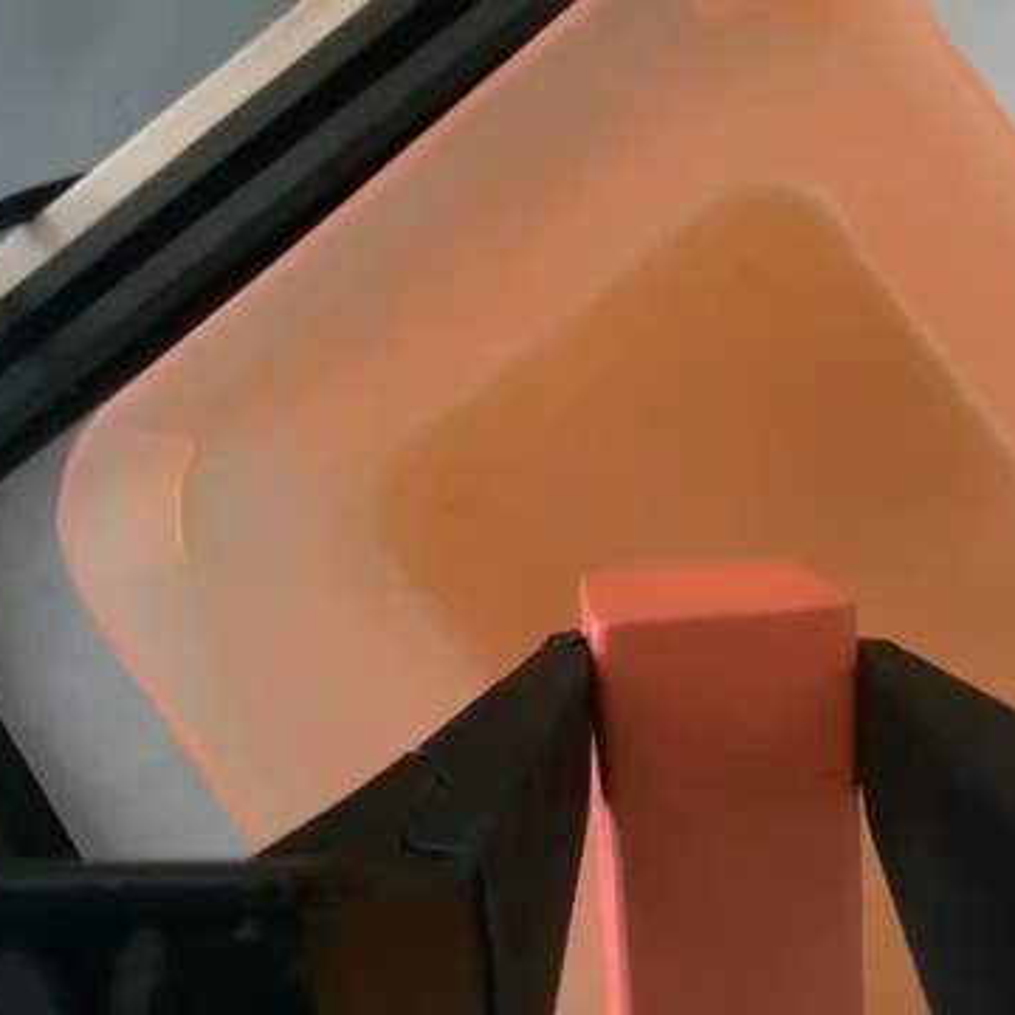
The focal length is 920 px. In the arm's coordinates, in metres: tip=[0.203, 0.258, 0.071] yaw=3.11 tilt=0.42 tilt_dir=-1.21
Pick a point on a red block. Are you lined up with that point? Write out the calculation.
Red block: pixel (717, 714)
Where the gripper would land: (726, 674)
Gap right in the image ≈ 0.000 m
Gap up in the image ≈ -0.002 m
Image right, in the arm's axes = (cos(yaw), sin(yaw)) = (cos(3.11), sin(3.11)) = (-1.000, 0.032)
Image up, in the arm's axes = (-sin(yaw), cos(yaw)) = (-0.032, -1.000)
Move = gap right × image right + gap up × image up = 0.000 × (-1.000, 0.032) + (-0.002) × (-0.032, -1.000) = (0.000, 0.002) m
Goal = tip + move = (0.203, 0.258) + (0.000, 0.002) = (0.203, 0.260) m
Length of the move = √(0.000² + 0.002²) = 0.002 m
Lined up (within 0.02 m)? 0.002 < 0.02, so yes
